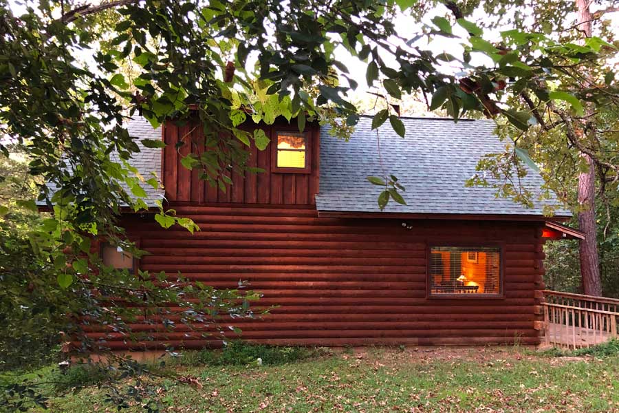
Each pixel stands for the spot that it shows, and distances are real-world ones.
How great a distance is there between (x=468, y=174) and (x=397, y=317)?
11.7ft

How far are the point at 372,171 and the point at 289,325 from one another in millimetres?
3795

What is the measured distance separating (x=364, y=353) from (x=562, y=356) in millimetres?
3735

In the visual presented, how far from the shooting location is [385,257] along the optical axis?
940 cm

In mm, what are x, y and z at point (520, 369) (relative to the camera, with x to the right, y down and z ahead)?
(3449, 2661, 7445)

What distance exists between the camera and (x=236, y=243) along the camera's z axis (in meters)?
9.14

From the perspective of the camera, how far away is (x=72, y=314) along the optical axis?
204 cm

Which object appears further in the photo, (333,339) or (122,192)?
(333,339)

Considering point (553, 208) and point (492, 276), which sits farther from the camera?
point (492, 276)

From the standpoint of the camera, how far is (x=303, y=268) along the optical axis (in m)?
9.26

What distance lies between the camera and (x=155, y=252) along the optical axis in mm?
8789

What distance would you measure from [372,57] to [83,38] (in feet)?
4.06

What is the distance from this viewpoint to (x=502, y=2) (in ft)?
18.4

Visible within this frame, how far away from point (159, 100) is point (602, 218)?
732 inches

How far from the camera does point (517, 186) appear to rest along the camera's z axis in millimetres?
10055

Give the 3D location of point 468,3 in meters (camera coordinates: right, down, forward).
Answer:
(1.97, -2.53, 5.66)

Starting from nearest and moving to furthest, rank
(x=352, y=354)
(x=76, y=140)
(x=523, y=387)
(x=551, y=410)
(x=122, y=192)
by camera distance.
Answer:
(x=76, y=140)
(x=122, y=192)
(x=551, y=410)
(x=523, y=387)
(x=352, y=354)

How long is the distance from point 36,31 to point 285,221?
7502mm

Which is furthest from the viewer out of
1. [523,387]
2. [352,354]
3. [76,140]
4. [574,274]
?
[574,274]

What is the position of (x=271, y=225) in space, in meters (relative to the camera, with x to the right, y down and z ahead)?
(-0.77, 0.38, 9.23)

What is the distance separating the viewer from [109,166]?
6.36 ft

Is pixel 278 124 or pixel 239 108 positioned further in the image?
pixel 278 124

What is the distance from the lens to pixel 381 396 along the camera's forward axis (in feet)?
19.8
